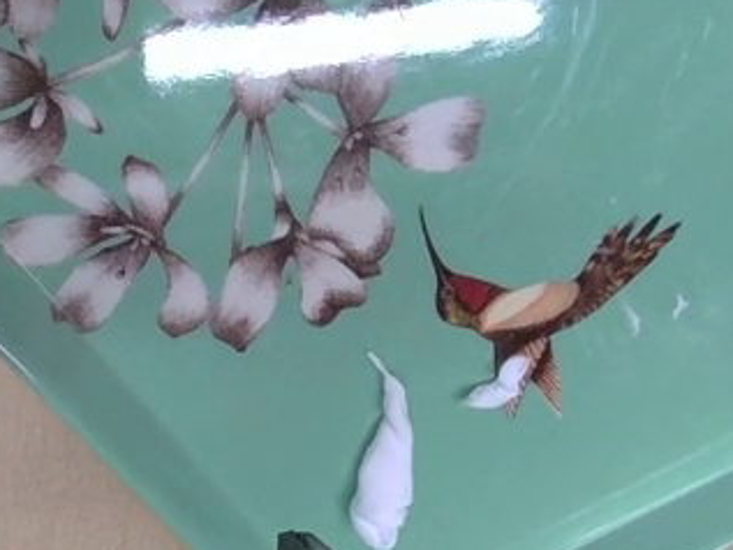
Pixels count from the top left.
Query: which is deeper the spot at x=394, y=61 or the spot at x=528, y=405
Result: The spot at x=528, y=405.
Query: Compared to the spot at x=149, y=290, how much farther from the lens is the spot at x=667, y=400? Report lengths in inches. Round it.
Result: About 3 inches.
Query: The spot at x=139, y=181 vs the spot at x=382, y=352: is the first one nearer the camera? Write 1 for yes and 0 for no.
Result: 1
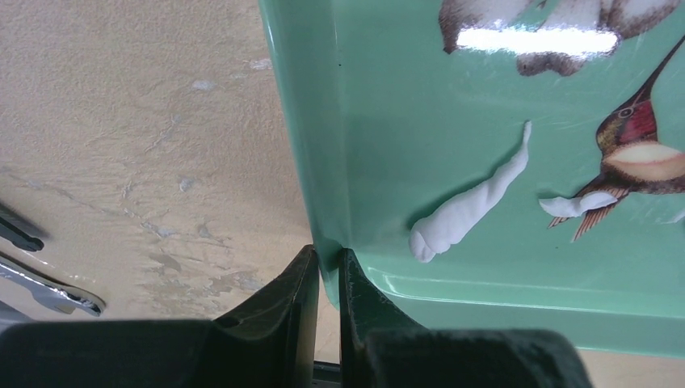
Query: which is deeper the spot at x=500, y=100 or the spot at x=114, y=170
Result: The spot at x=114, y=170.
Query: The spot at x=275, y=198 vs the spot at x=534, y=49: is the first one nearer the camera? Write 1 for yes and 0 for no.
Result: 0
